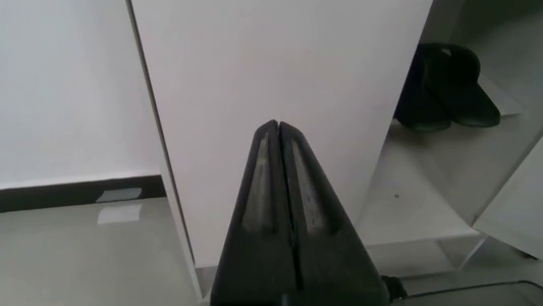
the depth at the surface at (526,121)? No need to be exact. Tell me briefly. Approximately 530 millimetres.
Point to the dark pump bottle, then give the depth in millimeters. I don't see a dark pump bottle.
Find the black slippers. Give the pixel, then the depth in millimeters. (451,88), 531 millimetres
